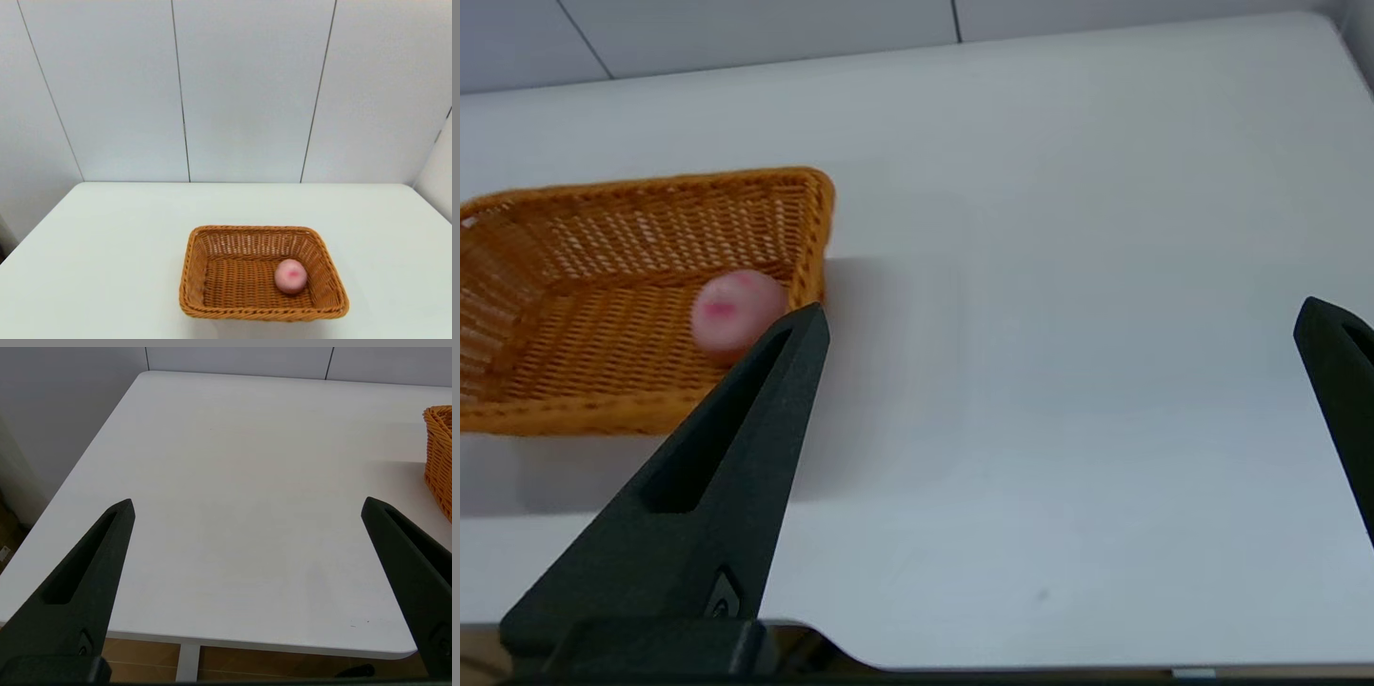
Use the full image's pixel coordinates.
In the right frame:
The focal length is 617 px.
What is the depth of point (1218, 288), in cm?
41.5
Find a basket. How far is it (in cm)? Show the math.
Location: (584, 285)
Endpoints: (606, 182), (620, 434)
Span in pixels = sqrt((620 - 606)^2 + (434 - 182)^2) = 252 px
True span ≈ 17.2 cm
Depth = focal length * true span / span in pixels = 617 * 17.2 / 252 = 42.1 cm
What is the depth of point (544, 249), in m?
0.44
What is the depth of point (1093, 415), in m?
0.37
